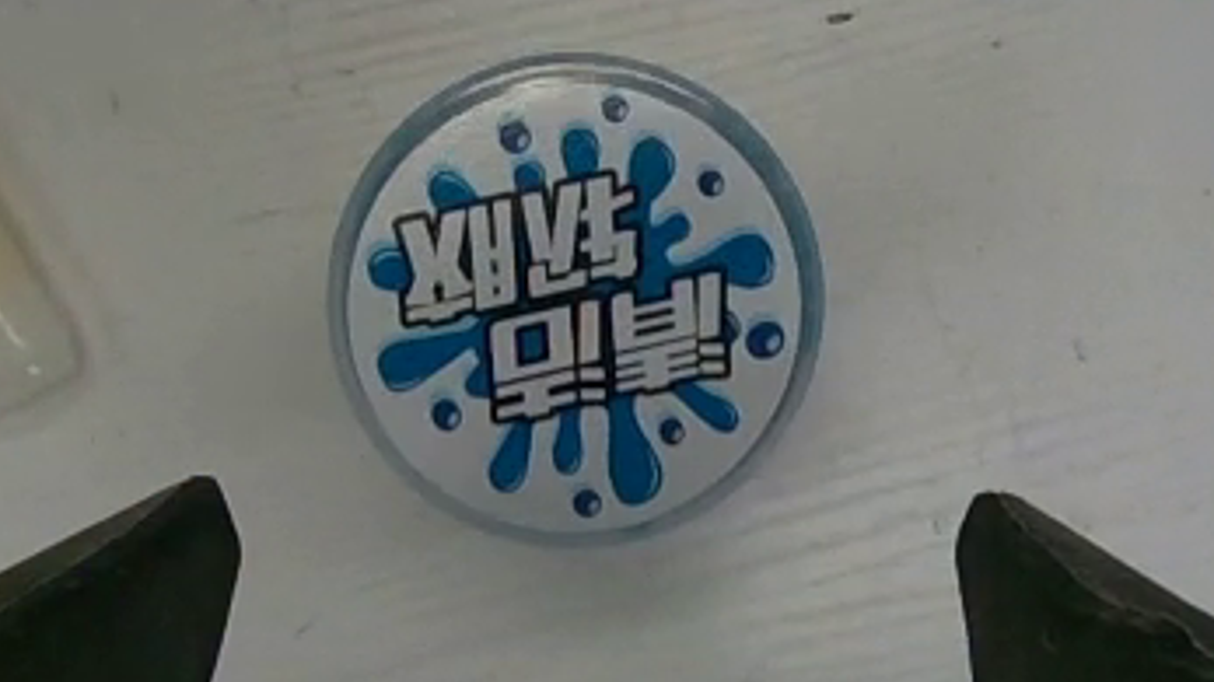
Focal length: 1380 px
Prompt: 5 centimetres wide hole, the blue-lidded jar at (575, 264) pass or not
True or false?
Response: False

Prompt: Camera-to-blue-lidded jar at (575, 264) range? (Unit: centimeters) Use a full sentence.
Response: The blue-lidded jar at (575, 264) appears at a camera distance of 17.4 centimetres.

